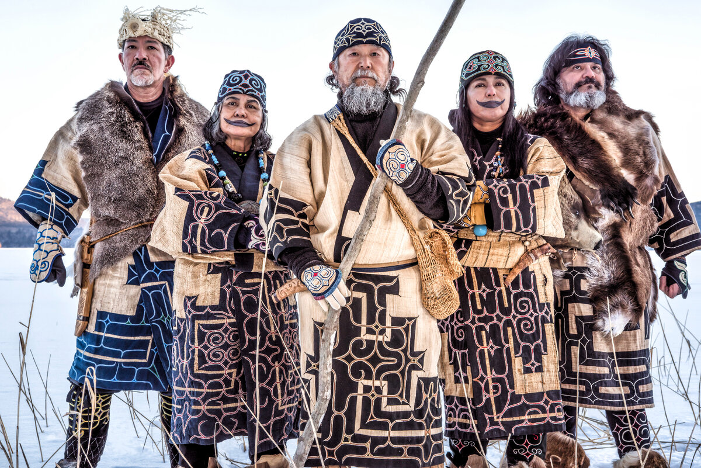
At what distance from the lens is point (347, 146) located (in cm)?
196

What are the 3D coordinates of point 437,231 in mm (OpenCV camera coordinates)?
(307, -8, 1917)

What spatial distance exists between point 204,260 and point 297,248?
633 mm

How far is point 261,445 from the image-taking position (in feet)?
7.30

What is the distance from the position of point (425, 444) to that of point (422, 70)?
1.21 m

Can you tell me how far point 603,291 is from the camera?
8.22 feet

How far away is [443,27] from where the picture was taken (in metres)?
1.41

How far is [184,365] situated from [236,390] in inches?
9.4

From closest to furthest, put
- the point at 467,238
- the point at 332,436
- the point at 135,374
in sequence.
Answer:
1. the point at 332,436
2. the point at 467,238
3. the point at 135,374

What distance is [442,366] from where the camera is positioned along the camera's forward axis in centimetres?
228

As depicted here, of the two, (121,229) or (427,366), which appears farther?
(121,229)

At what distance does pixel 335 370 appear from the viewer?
1890 mm

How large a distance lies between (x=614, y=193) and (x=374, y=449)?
169cm

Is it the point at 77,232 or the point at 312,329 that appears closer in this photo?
the point at 312,329

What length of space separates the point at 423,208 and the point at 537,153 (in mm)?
744

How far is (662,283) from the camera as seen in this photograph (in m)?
2.89

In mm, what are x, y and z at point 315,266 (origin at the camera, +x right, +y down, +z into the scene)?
(-112, 102, 1730)

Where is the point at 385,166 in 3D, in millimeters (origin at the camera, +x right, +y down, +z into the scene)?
(105, -205, 1651)

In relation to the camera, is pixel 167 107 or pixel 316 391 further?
pixel 167 107

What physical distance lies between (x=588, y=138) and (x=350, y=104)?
136 cm

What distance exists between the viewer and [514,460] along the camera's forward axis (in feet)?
7.23

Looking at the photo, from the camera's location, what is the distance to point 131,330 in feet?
8.71

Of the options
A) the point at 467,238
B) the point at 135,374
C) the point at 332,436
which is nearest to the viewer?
the point at 332,436
